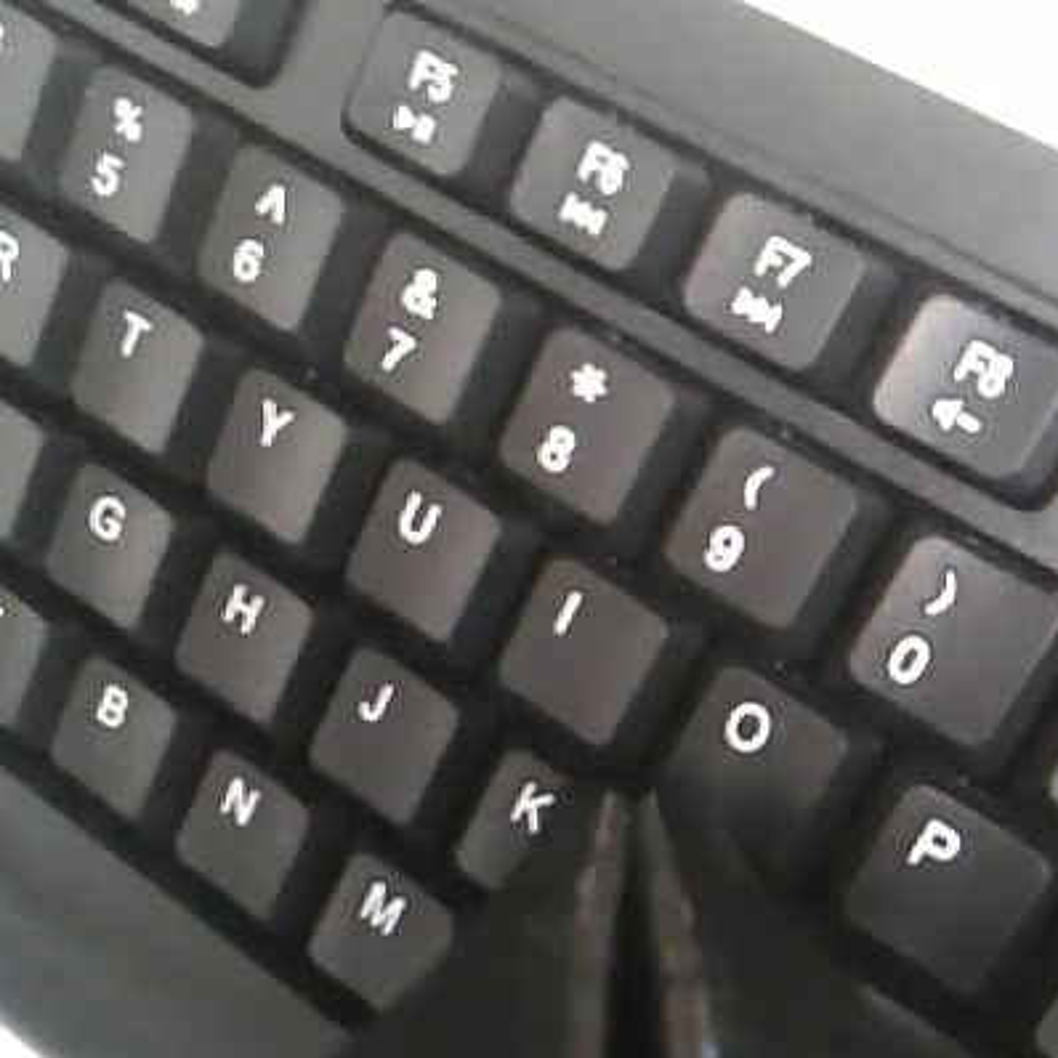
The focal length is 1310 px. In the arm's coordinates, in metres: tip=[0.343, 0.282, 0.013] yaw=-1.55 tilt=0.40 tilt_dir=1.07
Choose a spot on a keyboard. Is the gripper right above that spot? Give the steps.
Keyboard: at (336, 431)
Going straight down, the gripper lands at: (650, 928)
Gap right in the picture ≈ -0.035 m
Gap up in the picture ≈ 0.046 m
Picture right, in the arm's axes = (cos(yaw), sin(yaw)) = (cos(-1.55), sin(-1.55)) = (0.021, -1.000)
Picture up, in the arm's axes = (-sin(yaw), cos(yaw)) = (1.000, 0.021)
Move = gap right × picture right + gap up × picture up = -0.035 × (0.021, -1.000) + 0.046 × (1.000, 0.021) = (0.045, 0.036) m
New position = tip + move = (0.343, 0.282) + (0.045, 0.036) = (0.388, 0.318) m
Length of the move = √(0.045² + 0.036²) = 0.058 m
Lined up (within 0.02 m)? 0.058 ≥ 0.02, so no
